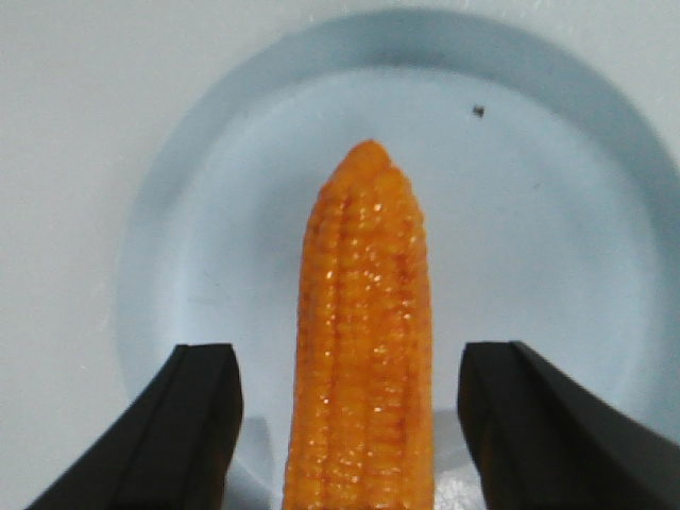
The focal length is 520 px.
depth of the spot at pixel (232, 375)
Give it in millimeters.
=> approx. 108 mm
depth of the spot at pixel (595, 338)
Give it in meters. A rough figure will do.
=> approx. 0.17 m
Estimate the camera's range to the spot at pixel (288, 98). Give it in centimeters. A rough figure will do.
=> approx. 18 cm
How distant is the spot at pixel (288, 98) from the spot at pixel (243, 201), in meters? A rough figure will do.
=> approx. 0.04 m
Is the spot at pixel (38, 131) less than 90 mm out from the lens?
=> no
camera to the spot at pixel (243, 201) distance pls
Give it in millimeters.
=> approx. 184 mm
